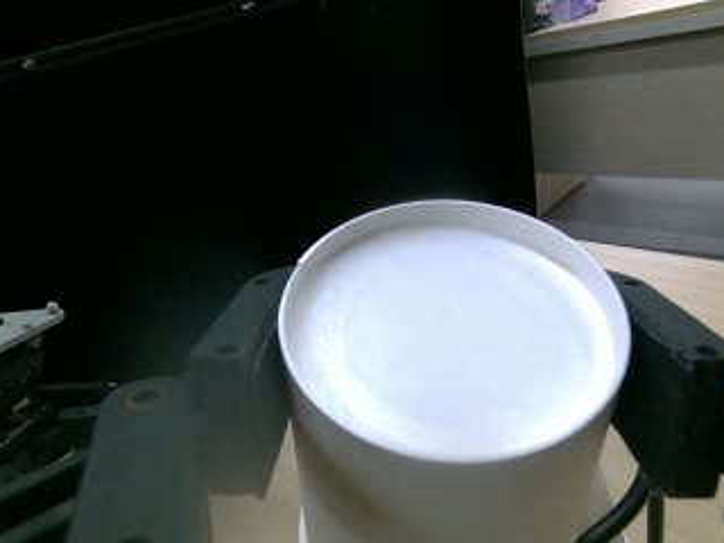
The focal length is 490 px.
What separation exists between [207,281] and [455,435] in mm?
1175

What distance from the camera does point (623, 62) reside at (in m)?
1.440

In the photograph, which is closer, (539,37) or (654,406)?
(654,406)

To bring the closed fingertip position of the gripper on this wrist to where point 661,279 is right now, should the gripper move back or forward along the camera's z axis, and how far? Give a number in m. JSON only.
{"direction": "forward", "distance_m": 0.340}

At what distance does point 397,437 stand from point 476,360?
1.8cm

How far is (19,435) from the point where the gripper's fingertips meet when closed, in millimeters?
252

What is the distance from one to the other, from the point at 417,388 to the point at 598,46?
5.705ft

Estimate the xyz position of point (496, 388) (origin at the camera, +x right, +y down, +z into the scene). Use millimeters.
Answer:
(21, 18, 74)

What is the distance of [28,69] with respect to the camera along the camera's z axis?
0.956 meters

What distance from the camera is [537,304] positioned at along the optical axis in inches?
3.32

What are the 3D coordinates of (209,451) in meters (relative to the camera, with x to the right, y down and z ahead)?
(-0.022, 0.026, 0.072)

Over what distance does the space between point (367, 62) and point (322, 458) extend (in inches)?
50.94

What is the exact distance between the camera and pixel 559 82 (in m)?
1.642

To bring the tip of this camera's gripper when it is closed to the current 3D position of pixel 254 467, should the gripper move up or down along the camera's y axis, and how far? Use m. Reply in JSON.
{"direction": "down", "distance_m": 0.023}

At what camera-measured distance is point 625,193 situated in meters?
1.871

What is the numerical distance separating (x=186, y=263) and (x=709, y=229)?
5.016ft

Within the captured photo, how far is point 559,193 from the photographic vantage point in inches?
80.09

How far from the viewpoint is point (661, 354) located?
7.1 centimetres

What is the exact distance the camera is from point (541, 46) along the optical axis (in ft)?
5.312

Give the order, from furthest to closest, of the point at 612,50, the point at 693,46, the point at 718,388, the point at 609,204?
1. the point at 609,204
2. the point at 612,50
3. the point at 693,46
4. the point at 718,388

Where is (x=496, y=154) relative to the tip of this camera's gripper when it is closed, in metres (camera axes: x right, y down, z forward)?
(0.373, -0.343, 1.285)

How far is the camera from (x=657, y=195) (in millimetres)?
1757

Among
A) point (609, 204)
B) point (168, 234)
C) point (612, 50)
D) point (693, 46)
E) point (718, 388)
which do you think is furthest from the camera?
point (609, 204)

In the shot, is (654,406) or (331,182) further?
(331,182)

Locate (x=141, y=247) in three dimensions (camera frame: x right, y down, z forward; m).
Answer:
(-0.477, -0.052, 1.104)

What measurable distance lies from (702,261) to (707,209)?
55.18 inches

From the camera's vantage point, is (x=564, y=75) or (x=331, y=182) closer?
(x=331, y=182)
